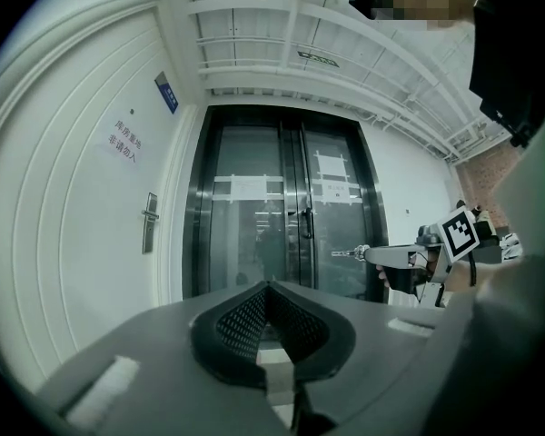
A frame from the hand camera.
point (227,232) vs point (354,118) farther: point (354,118)
depth at point (257,123): 129 cm
point (331,241) camera depth: 116 cm
